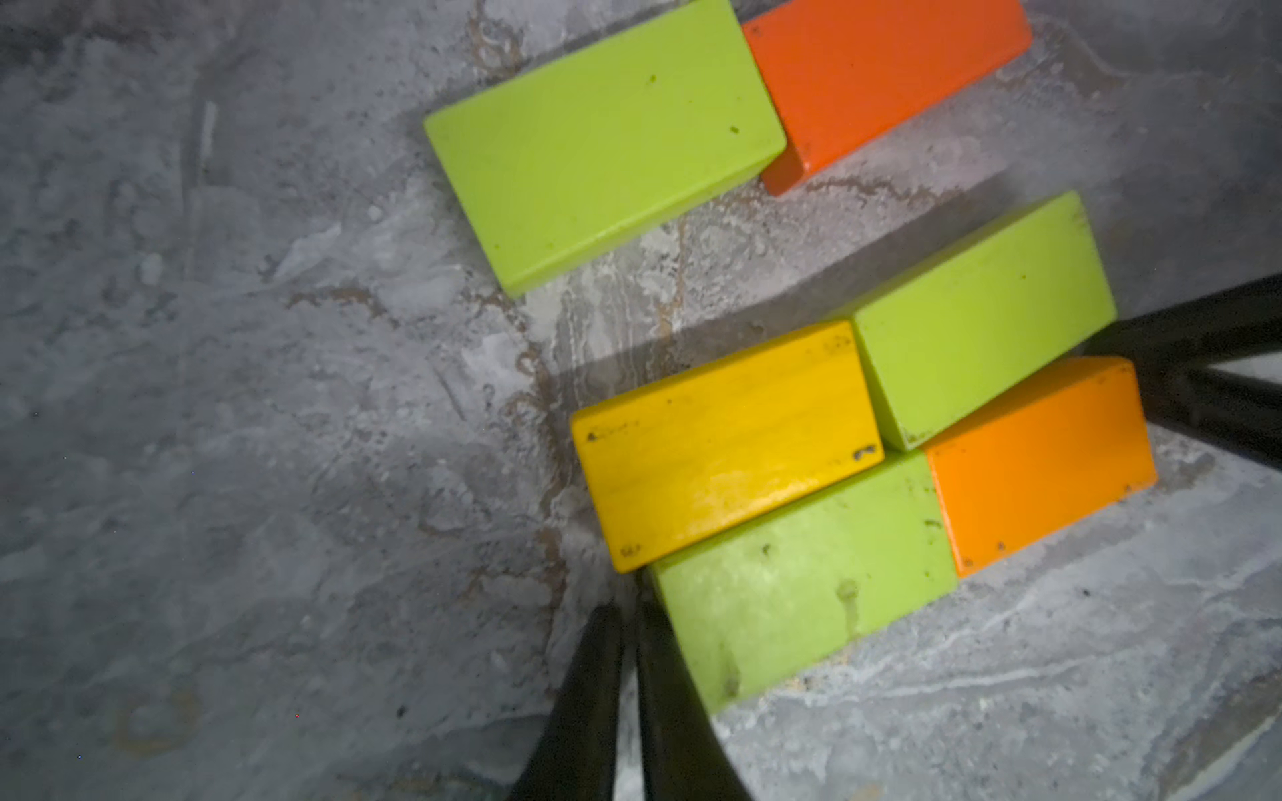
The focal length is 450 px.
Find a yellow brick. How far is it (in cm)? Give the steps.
Pixel: (754, 429)
Endpoints: (592, 495), (867, 391)
Size in the image = √((867 − 592)² + (495 − 391)²) = 294 px
Real size ≈ 5.3 cm
Distance from the camera = focal length × real size ÷ size in the image = 450 × 5.3 ÷ 294 = 8.1 cm
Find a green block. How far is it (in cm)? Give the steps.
Pixel: (616, 137)
Endpoints: (464, 210), (755, 67)
Size in the image = √((755 − 464)² + (210 − 67)²) = 324 px
Real size ≈ 5.8 cm
Distance from the camera = focal length × real size ÷ size in the image = 450 × 5.8 ÷ 324 = 8.1 cm
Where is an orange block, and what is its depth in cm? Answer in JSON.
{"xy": [1048, 454], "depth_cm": 8.9}
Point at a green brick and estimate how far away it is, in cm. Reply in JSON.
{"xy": [1003, 302], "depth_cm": 8.8}
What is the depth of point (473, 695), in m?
0.09
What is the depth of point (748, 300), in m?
0.09
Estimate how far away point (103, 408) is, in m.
0.07
